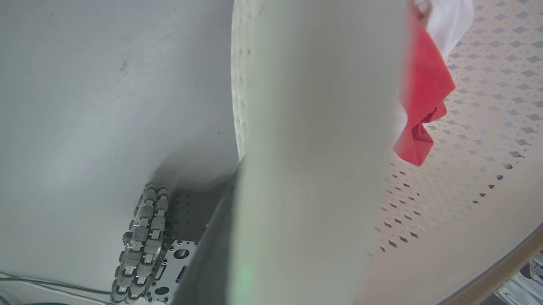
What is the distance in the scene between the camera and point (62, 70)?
325 millimetres

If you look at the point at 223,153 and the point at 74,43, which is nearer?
the point at 74,43

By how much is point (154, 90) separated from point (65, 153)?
8.23 inches

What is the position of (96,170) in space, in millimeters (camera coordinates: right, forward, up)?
(-343, 402, -49)

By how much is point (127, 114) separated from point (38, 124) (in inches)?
5.88

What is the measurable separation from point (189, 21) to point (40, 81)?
10.42 inches

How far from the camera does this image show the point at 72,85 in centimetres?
33.8

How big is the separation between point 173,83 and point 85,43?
143 millimetres

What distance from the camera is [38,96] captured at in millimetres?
329

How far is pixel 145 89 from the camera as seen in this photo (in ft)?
1.22

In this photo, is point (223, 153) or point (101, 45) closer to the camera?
point (101, 45)

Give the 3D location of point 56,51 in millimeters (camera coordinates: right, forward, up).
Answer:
(-341, 312, 151)

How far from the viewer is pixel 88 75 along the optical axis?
0.34 metres

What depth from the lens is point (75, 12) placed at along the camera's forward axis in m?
0.30

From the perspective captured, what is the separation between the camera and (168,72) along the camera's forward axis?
372 millimetres

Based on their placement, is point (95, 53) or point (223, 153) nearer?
point (95, 53)

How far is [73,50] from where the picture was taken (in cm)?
31.8
